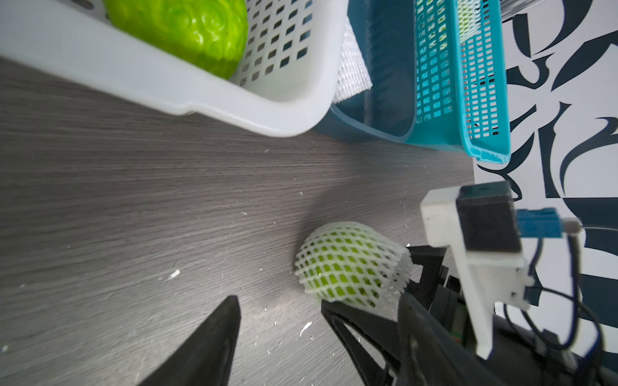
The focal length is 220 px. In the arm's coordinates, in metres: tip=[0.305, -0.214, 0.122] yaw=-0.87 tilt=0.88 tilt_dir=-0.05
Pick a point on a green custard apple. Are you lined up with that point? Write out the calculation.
Green custard apple: pixel (200, 30)
Going straight down, the gripper lands at: (231, 266)
Gap right in the image ≈ -0.047 m
Gap up in the image ≈ 0.123 m
Image right, in the arm's axes = (cos(yaw), sin(yaw)) = (cos(-0.87), sin(-0.87)) = (0.645, -0.764)
Image up, in the arm's axes = (-sin(yaw), cos(yaw)) = (0.764, 0.645)
Move = gap right × image right + gap up × image up = -0.047 × (0.645, -0.764) + 0.123 × (0.764, 0.645) = (0.064, 0.115) m
Goal = tip + move = (0.305, -0.214) + (0.064, 0.115) = (0.369, -0.099) m
Distance to move = √(0.064² + 0.115²) = 0.132 m
Lined up (within 0.02 m)? 0.132 ≥ 0.02, so no
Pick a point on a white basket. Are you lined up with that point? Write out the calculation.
White basket: pixel (301, 77)
Going straight down, the gripper lands at: (231, 266)
Gap right in the image ≈ -0.003 m
Gap up in the image ≈ 0.105 m
Image right, in the arm's axes = (cos(yaw), sin(yaw)) = (cos(-0.87), sin(-0.87)) = (0.645, -0.764)
Image up, in the arm's axes = (-sin(yaw), cos(yaw)) = (0.764, 0.645)
Move = gap right × image right + gap up × image up = -0.003 × (0.645, -0.764) + 0.105 × (0.764, 0.645) = (0.078, 0.070) m
Goal = tip + move = (0.305, -0.214) + (0.078, 0.070) = (0.383, -0.144) m
Distance to move = √(0.078² + 0.070²) = 0.105 m
Lined up (within 0.02 m)? 0.105 ≥ 0.02, so no
